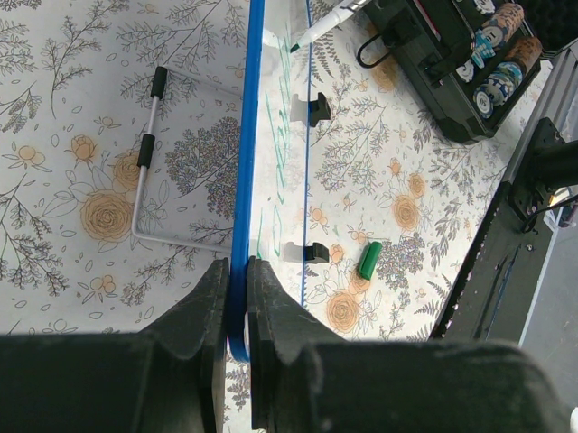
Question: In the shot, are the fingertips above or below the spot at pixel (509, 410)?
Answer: above

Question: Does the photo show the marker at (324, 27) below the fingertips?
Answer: no

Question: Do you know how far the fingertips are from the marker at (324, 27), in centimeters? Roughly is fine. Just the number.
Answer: 18

